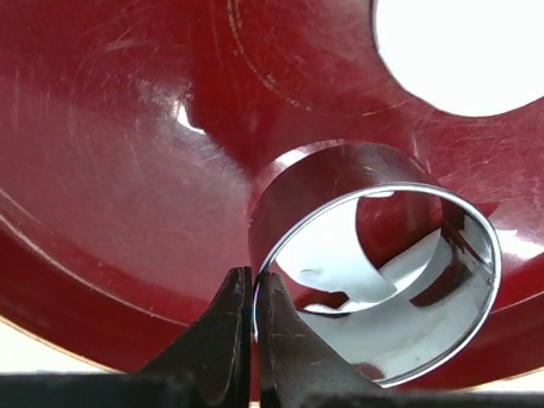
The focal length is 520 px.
Could you check which is nearer to the camera, pixel [489, 369] or pixel [393, 195]? Answer: pixel [393, 195]
Where along the depth axis is pixel [251, 248], counting from the camera, in cm? Answer: 14.7
Could you estimate how far pixel [334, 224] is from the camera, in cm? Answer: 17.3
Of pixel [419, 288] and pixel [294, 223], which lies nearer to the camera? Answer: pixel [294, 223]
Where along the depth axis is pixel [60, 70], counting from the camera, in cm? Answer: 14.6
